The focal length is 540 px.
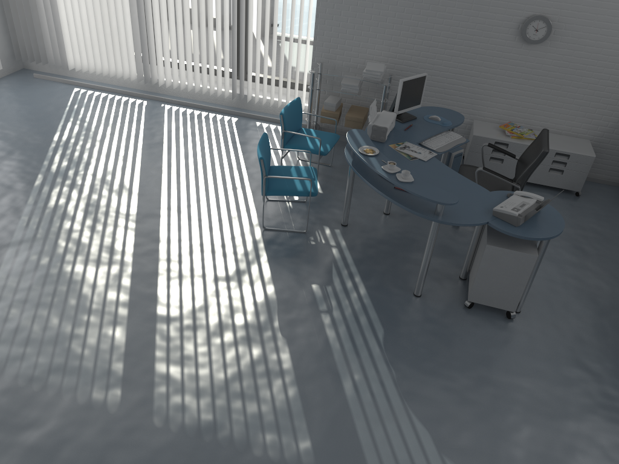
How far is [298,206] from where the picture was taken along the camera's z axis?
5106 mm

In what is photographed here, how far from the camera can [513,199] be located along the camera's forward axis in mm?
3882

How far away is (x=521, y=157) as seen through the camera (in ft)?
15.9

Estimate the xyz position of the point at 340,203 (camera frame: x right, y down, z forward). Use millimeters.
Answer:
(297, -273, 5214)

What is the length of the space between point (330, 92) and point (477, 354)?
12.1 feet

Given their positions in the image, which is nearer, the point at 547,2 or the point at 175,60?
the point at 547,2

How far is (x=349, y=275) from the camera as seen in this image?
4.33 m

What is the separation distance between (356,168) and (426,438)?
6.74ft

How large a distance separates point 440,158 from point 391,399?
2.92m

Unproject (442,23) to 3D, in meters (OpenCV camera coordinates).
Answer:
(1.39, -2.17, 5.58)

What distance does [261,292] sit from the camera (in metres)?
4.07

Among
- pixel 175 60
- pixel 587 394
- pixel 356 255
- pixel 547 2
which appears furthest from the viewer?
pixel 175 60

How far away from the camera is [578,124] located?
577 centimetres

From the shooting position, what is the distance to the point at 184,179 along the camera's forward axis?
5352 millimetres

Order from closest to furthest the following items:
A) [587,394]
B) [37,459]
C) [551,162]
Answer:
1. [37,459]
2. [587,394]
3. [551,162]

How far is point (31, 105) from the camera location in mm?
6497

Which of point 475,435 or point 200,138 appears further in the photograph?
point 200,138

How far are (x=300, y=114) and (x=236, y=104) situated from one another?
1.67 m

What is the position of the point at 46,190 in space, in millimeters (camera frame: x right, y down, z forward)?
(-2443, -385, 4986)

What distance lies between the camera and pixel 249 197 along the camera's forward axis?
518 centimetres

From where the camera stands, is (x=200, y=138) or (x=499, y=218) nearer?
(x=499, y=218)

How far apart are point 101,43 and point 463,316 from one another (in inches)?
222

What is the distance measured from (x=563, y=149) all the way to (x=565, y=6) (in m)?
1.38
